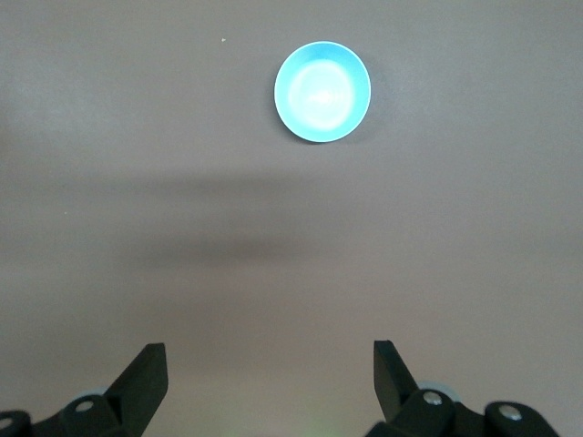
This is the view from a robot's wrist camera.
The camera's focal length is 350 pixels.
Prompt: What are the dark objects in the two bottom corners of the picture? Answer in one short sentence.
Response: They are the black fingers of a gripper.

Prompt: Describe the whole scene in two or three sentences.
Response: A round light blue bowl sits on a plain grey-beige surface. Two black gripper fingers reach in from the bottom of the picture. The rest of the surface is mostly empty, with soft shadows and reflections across it.

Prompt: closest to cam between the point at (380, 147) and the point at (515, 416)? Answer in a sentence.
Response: Measured from the camera, the closer of the point at (380, 147) and the point at (515, 416) is the point at (515, 416).

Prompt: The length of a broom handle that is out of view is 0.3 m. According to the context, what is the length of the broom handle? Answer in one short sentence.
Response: The broom handle is 0.3 m long.

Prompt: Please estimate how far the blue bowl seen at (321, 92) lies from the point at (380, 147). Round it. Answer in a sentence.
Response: Measured in 3D, the distance from the blue bowl seen at (321, 92) to the point at (380, 147) is 11 cm.

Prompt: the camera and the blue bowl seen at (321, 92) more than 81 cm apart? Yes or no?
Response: no

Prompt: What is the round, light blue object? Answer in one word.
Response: Bowl

